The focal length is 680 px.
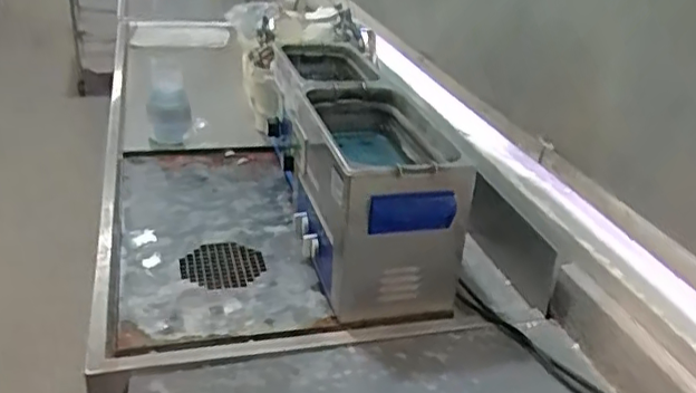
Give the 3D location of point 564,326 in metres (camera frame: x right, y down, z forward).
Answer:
(0.282, 0.169, 0.881)

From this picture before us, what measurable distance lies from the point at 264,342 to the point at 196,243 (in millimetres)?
243

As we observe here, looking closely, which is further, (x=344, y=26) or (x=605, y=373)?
(x=344, y=26)

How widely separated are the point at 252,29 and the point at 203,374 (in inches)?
32.45

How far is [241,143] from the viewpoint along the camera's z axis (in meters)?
1.263

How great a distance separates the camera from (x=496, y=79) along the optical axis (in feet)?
3.601

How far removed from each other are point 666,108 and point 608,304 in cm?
25.5

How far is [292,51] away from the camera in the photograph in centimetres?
110.2

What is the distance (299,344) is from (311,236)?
15.1 centimetres

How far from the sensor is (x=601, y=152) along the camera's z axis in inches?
35.48

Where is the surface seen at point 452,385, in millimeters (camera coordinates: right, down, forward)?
(121, 219, 784)

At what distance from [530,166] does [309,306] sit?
1.305ft

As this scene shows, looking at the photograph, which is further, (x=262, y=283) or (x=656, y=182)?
(x=262, y=283)

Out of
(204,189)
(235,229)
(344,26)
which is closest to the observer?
(235,229)

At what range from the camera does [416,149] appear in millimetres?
939

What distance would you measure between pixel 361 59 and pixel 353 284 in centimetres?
52.3

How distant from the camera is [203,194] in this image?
1096 millimetres

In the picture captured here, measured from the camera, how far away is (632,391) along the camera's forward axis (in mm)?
774

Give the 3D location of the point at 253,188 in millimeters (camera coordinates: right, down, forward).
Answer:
(-155, -14, 1114)

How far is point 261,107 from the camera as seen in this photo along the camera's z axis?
50.28 inches

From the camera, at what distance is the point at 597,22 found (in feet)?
2.850

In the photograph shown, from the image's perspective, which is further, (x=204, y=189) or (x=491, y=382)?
(x=204, y=189)

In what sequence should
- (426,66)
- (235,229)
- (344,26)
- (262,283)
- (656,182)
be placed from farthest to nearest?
1. (426,66)
2. (344,26)
3. (235,229)
4. (262,283)
5. (656,182)
